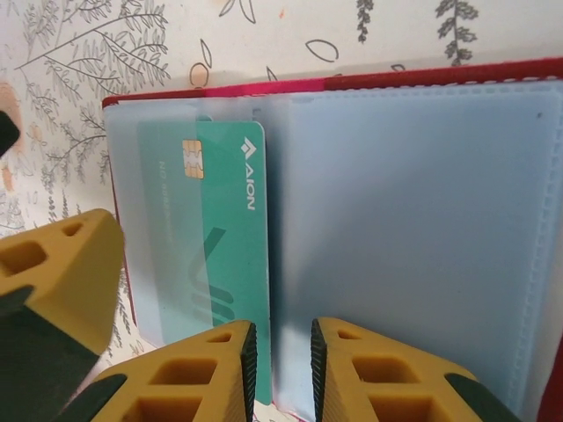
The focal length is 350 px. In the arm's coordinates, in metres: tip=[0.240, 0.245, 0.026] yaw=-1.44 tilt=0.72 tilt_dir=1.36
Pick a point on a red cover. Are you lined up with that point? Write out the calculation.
Red cover: at (546, 68)
Spot straight below the gripper: (302, 323)
Offset right in the image ≈ 0.048 m
Offset up in the image ≈ 0.065 m
Image right, in the arm's axes = (cos(yaw), sin(yaw)) = (cos(-1.44), sin(-1.44)) = (0.130, -0.991)
Image up, in the arm's axes = (-sin(yaw), cos(yaw)) = (0.991, 0.130)
Move = offset right × image right + offset up × image up = 0.048 × (0.130, -0.991) + 0.065 × (0.991, 0.130) = (0.071, -0.039) m
Goal = tip + move = (0.240, 0.245) + (0.071, -0.039) = (0.311, 0.206) m
Length of the move = √(0.071² + (-0.039)²) = 0.081 m
Lined up (within 0.02 m)? 0.081 ≥ 0.02, so no
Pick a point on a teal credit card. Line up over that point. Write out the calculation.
Teal credit card: at (202, 167)
Spot straight below the gripper: (302, 323)
Offset right in the image ≈ -0.029 m
Offset up in the image ≈ 0.044 m
Image right, in the arm's axes = (cos(yaw), sin(yaw)) = (cos(-1.44), sin(-1.44)) = (0.130, -0.991)
Image up, in the arm's axes = (-sin(yaw), cos(yaw)) = (0.991, 0.130)
Move = offset right × image right + offset up × image up = -0.029 × (0.130, -0.991) + 0.044 × (0.991, 0.130) = (0.040, 0.034) m
Goal = tip + move = (0.240, 0.245) + (0.040, 0.034) = (0.280, 0.279) m
Length of the move = √(0.040² + 0.034²) = 0.052 m
Lined up to begin with (within 0.02 m)? 0.052 ≥ 0.02, so no
